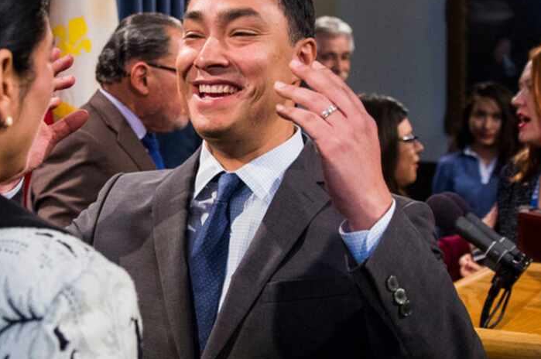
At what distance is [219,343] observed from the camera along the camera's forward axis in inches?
61.1

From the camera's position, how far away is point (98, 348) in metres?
0.92

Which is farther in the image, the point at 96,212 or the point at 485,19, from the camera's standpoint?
the point at 485,19

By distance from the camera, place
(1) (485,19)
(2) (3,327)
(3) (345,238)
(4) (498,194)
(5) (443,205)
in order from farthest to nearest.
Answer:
(1) (485,19), (4) (498,194), (5) (443,205), (3) (345,238), (2) (3,327)

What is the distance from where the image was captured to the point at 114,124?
3.79 metres

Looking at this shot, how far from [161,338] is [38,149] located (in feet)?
1.36

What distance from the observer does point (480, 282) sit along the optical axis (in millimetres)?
2410

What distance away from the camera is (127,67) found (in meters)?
4.06

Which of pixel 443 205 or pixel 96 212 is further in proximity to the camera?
pixel 443 205

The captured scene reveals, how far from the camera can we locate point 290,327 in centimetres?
158

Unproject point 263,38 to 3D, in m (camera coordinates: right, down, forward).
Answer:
(-0.01, -0.26, 1.89)

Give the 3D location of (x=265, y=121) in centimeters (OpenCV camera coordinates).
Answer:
(-1, -11, 184)

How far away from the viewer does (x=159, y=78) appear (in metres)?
4.05

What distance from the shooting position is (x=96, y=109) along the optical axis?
3.82 m

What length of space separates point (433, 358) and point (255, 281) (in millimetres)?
320

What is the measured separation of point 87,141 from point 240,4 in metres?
1.85

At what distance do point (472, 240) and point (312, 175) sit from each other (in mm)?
450

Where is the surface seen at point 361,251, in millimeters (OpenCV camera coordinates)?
(131, 105, 1447)

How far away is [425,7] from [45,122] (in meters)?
5.50

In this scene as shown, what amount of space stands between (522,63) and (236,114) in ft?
18.5

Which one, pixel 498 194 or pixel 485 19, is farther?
pixel 485 19

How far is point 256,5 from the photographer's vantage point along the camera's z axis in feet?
6.20

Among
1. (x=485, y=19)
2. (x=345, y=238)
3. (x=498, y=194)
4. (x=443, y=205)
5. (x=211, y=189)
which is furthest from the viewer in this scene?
(x=485, y=19)
